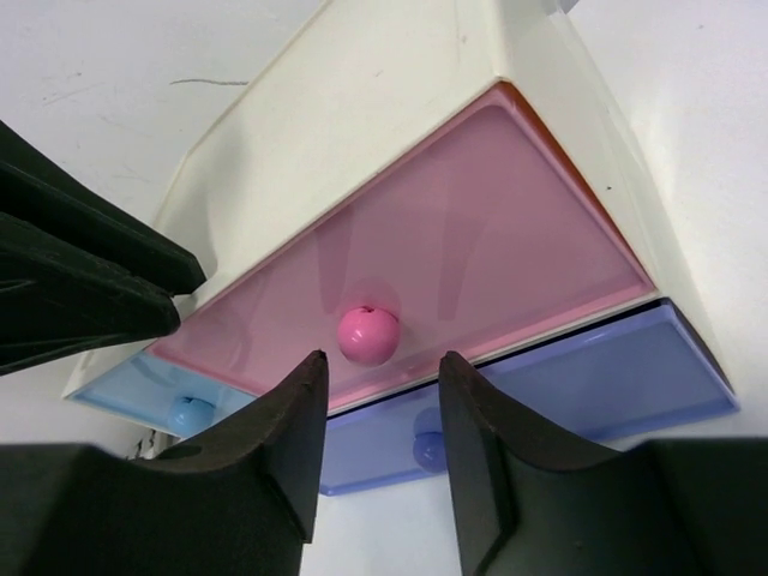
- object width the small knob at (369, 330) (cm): 1.8
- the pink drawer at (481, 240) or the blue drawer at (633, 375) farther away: blue drawer
